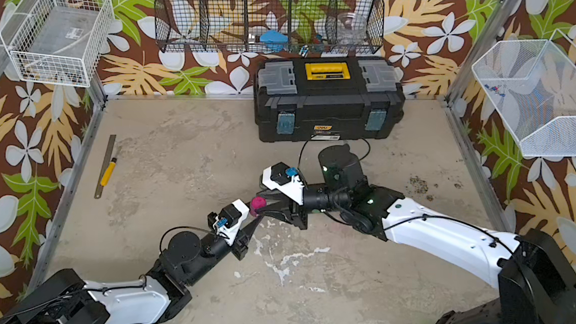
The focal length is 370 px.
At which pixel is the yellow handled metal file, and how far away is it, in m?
(110, 163), 1.055 m
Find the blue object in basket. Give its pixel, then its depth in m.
(276, 41), 0.959 m
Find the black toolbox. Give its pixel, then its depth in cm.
(296, 98), 98.6 cm
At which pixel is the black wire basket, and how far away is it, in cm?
(248, 12), 98.6 cm
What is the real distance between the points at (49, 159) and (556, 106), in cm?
124.0
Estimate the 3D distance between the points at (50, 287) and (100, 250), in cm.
46.8
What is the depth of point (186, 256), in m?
0.623
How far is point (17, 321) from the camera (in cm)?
45.2
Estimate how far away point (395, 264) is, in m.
0.888
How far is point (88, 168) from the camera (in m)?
1.074
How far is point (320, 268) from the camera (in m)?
0.881
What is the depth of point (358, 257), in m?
0.897
